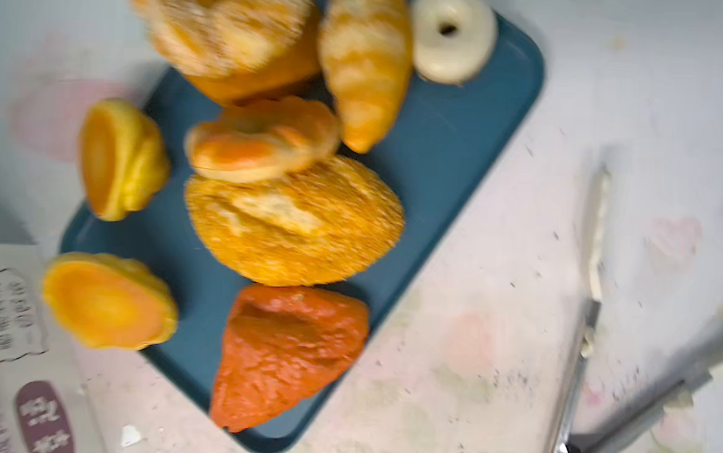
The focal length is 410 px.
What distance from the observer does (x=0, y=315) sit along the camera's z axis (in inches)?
14.68

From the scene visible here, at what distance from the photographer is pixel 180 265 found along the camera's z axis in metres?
0.382

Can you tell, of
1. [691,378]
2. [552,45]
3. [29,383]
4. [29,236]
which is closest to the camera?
[691,378]

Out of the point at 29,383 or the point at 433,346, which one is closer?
the point at 433,346

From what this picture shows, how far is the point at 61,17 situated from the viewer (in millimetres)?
443

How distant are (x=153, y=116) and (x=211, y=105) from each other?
0.056 meters

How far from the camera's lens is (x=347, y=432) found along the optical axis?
0.335m

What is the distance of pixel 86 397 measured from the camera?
0.394 metres

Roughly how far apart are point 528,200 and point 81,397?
1.384ft

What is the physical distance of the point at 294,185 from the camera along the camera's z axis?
0.302 m

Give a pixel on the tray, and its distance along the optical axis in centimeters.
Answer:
(453,149), 33.5 centimeters

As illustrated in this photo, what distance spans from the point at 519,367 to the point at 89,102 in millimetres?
442

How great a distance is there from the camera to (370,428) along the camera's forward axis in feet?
1.084

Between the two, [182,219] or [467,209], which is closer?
[467,209]

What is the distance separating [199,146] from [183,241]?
12.0 cm

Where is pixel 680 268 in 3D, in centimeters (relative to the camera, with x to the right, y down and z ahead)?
(24.5, 3.0, 28.9)

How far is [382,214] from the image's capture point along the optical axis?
0.308m

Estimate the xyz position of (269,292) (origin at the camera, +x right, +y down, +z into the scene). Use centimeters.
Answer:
(-6.9, 5.1, 33.1)
